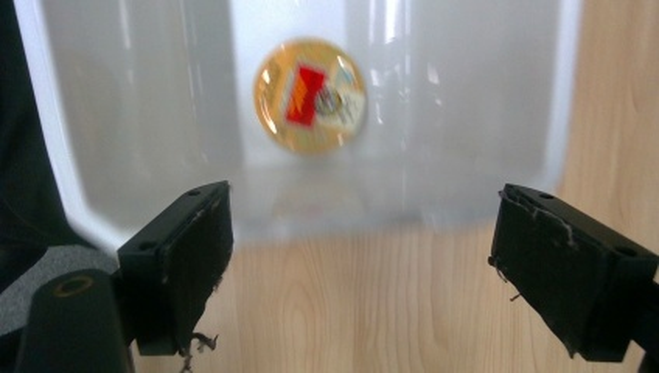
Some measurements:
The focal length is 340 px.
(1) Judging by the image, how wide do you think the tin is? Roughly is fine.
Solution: 8 cm.
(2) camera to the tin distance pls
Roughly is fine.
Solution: 23 cm.
